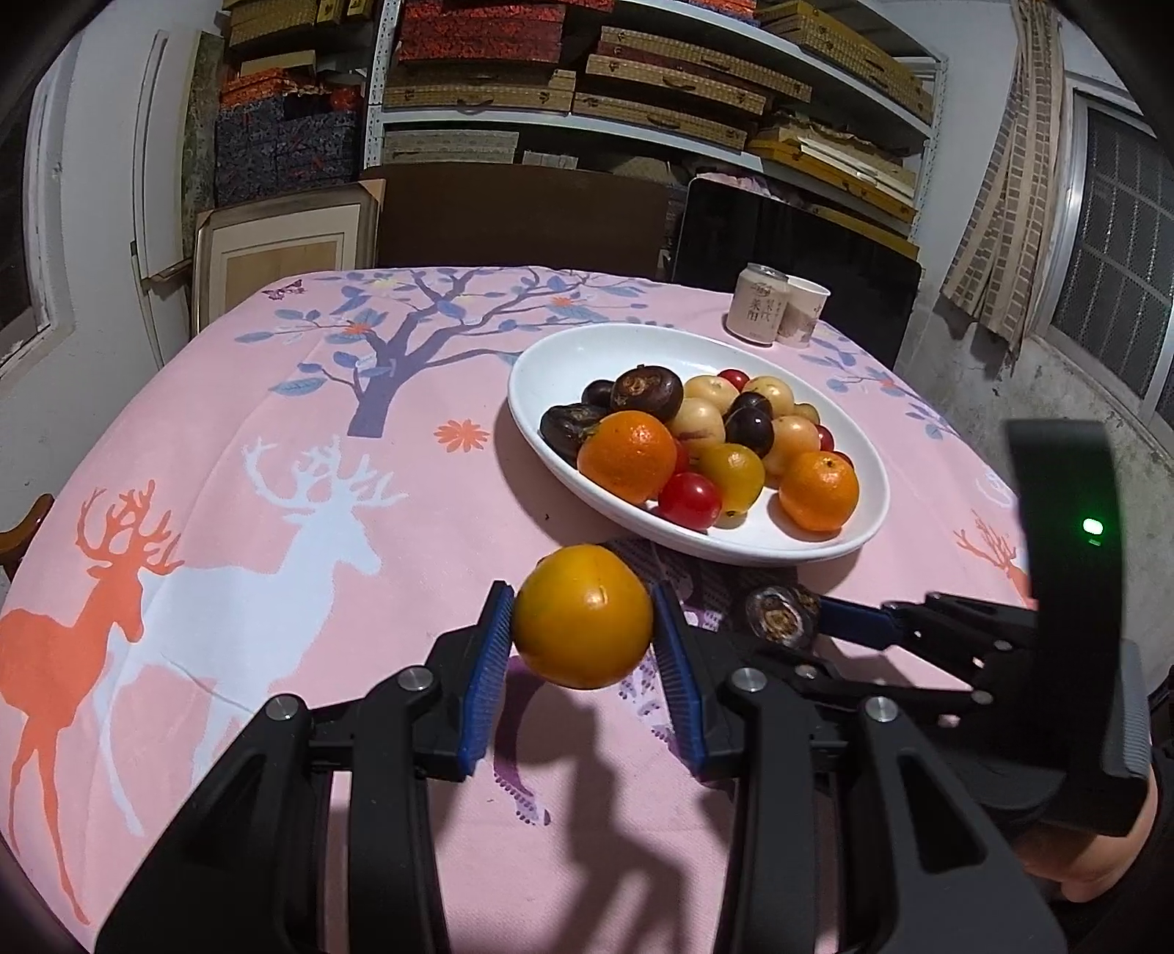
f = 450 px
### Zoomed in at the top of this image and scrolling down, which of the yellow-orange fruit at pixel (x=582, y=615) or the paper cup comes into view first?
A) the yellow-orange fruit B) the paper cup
B

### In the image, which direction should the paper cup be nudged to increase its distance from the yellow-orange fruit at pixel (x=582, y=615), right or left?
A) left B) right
B

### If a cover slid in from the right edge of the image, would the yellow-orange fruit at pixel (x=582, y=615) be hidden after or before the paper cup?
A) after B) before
A

